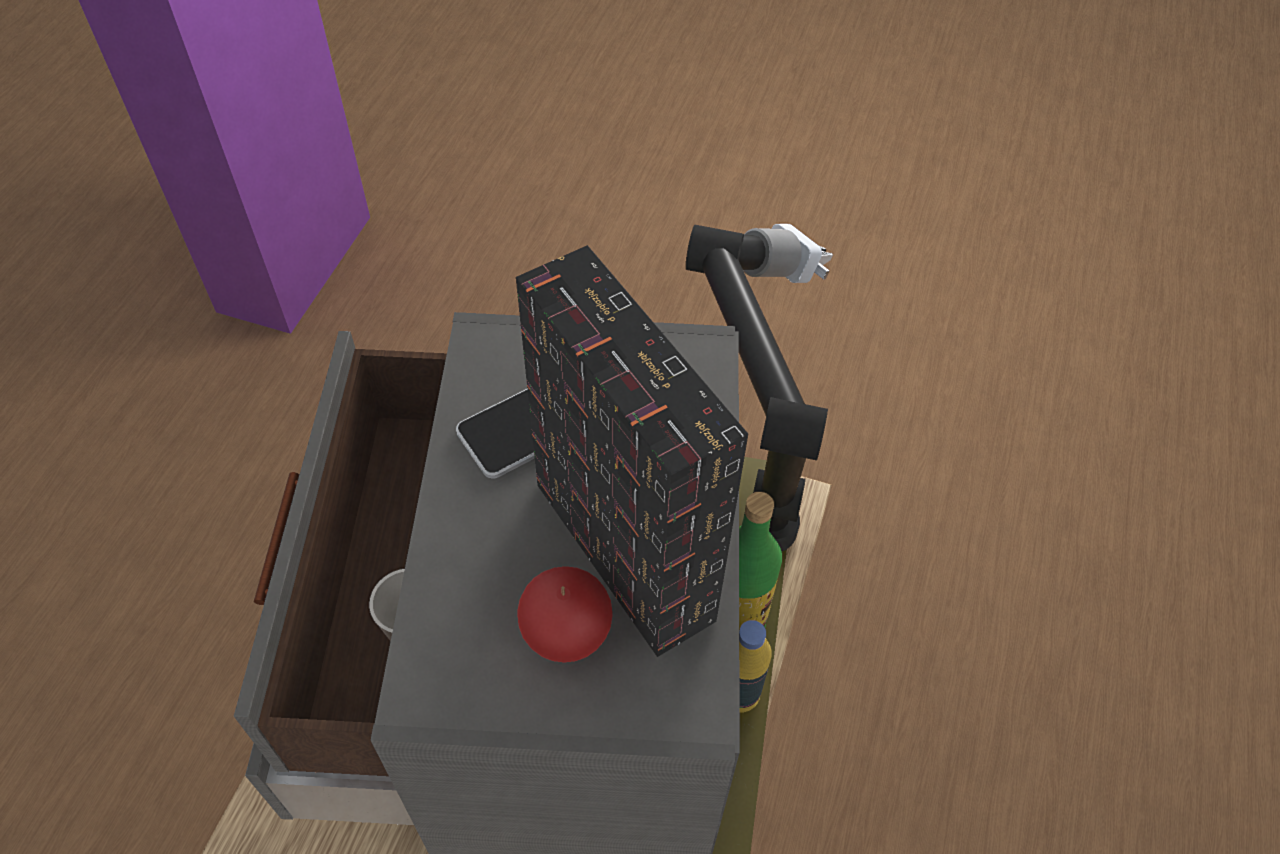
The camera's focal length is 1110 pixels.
please estimate depth for the point at <804, 701>
Report lengths in feet.
Answer: 7.4 ft
please estimate depth for the box near <629, 446>
Report lengths in feet.
Answer: 2.4 ft
please estimate depth for the point at <940, 670>
Report lengths in feet.
Answer: 7.6 ft
